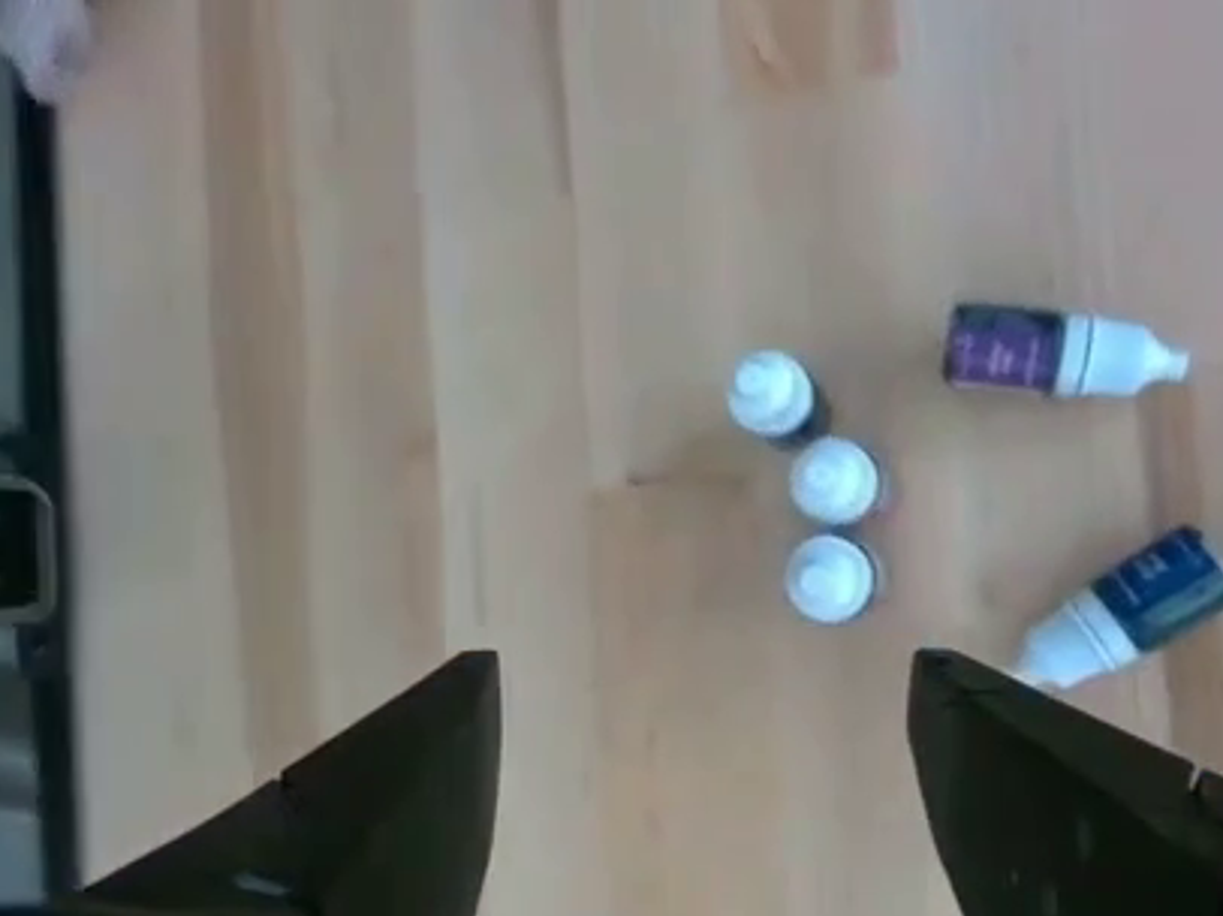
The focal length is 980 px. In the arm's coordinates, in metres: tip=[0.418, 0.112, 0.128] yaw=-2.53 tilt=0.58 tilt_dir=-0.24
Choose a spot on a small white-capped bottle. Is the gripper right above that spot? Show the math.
Small white-capped bottle: pixel (1049, 351)
Spot straight below the gripper: (901, 647)
Error right in the picture ~ 0.035 m
Error up in the picture ~ 0.064 m
Picture right, in the arm's axes = (cos(yaw), sin(yaw)) = (cos(-2.53), sin(-2.53)) = (-0.819, -0.574)
Picture up, in the arm's axes = (-sin(yaw), cos(yaw)) = (0.574, -0.819)
Move = error right * picture right + error up * picture up = 0.035 * (-0.819, -0.574) + 0.064 * (0.574, -0.819) = (0.008, -0.073) m
New position = tip + move = (0.418, 0.112) + (0.008, -0.073) = (0.426, 0.039) m
Distance to move = sqrt(0.008**2 + (-0.073)**2) = 0.073 m
Lined up (within 0.02 m)? 0.073 >= 0.02, so no
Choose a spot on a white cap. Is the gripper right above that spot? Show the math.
White cap: pixel (829, 570)
Spot straight below the gripper: (901, 647)
Error right in the picture ~ -0.009 m
Error up in the picture ~ 0.017 m
Picture right, in the arm's axes = (cos(yaw), sin(yaw)) = (cos(-2.53), sin(-2.53)) = (-0.819, -0.574)
Picture up, in the arm's axes = (-sin(yaw), cos(yaw)) = (0.574, -0.819)
Move = error right * picture right + error up * picture up = -0.009 * (-0.819, -0.574) + 0.017 * (0.574, -0.819) = (0.017, -0.009) m
New position = tip + move = (0.418, 0.112) + (0.017, -0.009) = (0.435, 0.103) m
Distance to move = sqrt(0.017**2 + (-0.009)**2) = 0.019 m
Lined up (within 0.02 m)? 0.019 < 0.02, so yes
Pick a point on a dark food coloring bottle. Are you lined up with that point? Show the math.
Dark food coloring bottle: pixel (775, 402)
Spot straight below the gripper: (901, 647)
Error right in the picture ~ -0.018 m
Error up in the picture ~ 0.052 m
Picture right, in the arm's axes = (cos(yaw), sin(yaw)) = (cos(-2.53), sin(-2.53)) = (-0.819, -0.574)
Picture up, in the arm's axes = (-sin(yaw), cos(yaw)) = (0.574, -0.819)
Move = error right * picture right + error up * picture up = -0.018 * (-0.819, -0.574) + 0.052 * (0.574, -0.819) = (0.045, -0.032) m
New position = tip + move = (0.418, 0.112) + (0.045, -0.032) = (0.463, 0.080) m
Distance to move = sqrt(0.045**2 + (-0.032)**2) = 0.055 m
Lined up (within 0.02 m)? 0.055 >= 0.02, so no
